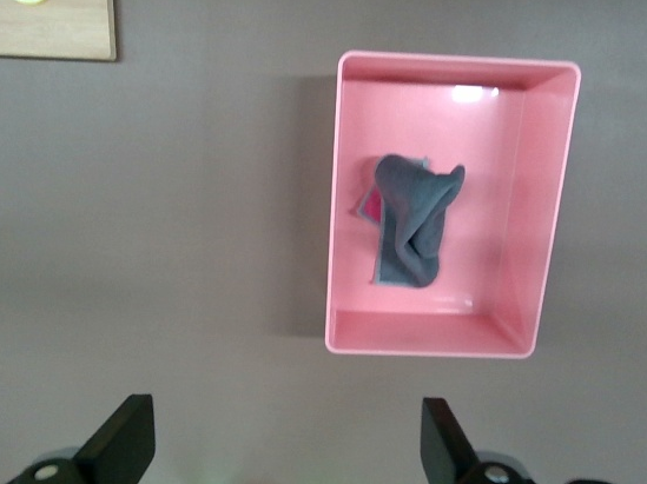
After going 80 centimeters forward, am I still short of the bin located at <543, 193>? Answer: no
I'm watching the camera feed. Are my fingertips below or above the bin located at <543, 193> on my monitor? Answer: below
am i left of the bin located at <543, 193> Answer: yes
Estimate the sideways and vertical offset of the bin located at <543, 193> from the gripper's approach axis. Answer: right by 26.2 centimeters, up by 7.3 centimeters
